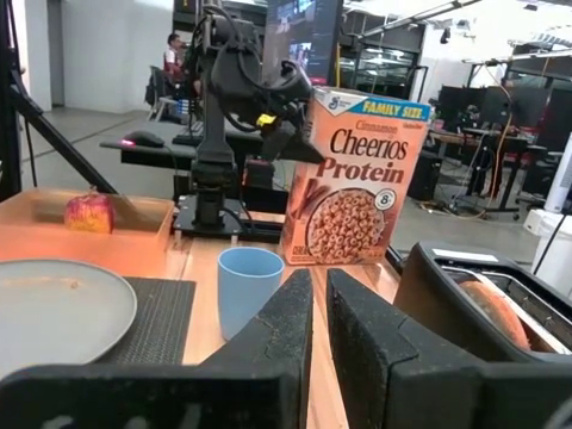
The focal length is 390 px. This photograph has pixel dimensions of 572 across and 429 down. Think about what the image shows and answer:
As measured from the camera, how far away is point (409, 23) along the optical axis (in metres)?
5.15

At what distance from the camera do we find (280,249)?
0.72m

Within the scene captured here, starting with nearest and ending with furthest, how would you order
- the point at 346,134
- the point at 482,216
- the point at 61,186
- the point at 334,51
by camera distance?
the point at 346,134 < the point at 334,51 < the point at 61,186 < the point at 482,216

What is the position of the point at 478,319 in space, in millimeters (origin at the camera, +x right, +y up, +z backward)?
(152, -83, -301)

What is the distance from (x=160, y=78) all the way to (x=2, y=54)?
4.62 metres

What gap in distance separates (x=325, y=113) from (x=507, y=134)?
4.23 meters

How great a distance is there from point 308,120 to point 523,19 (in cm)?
565.9

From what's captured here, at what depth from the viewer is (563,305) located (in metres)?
0.35

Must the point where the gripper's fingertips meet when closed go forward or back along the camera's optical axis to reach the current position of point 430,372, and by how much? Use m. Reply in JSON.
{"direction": "back", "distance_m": 0.055}

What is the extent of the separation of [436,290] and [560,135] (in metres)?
5.00

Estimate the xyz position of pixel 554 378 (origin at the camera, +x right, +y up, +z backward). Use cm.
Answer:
(2.4, -1.5, -3.5)

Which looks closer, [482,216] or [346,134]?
[346,134]

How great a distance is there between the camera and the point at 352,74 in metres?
5.36

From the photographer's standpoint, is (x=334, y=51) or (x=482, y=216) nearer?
(x=334, y=51)

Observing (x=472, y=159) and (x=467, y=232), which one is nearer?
(x=467, y=232)

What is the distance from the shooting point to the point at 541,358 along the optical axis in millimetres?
254

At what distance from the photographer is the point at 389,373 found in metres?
0.06

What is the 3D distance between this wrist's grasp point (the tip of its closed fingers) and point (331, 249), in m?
0.60

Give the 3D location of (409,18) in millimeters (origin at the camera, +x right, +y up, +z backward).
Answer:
(1649, 2619, -5126)

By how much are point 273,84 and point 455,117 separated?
489.2cm

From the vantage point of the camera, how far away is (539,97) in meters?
4.03

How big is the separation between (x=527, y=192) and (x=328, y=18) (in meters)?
4.51

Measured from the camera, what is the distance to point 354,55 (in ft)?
17.50

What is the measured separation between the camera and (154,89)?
4856 mm

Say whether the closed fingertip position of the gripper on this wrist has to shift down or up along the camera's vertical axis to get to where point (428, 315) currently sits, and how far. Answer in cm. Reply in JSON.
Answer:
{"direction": "down", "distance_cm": 7.8}

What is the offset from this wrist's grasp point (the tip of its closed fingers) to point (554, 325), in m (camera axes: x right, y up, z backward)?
(0.223, -0.077, -0.221)

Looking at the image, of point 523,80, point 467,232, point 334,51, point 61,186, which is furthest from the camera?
point 523,80
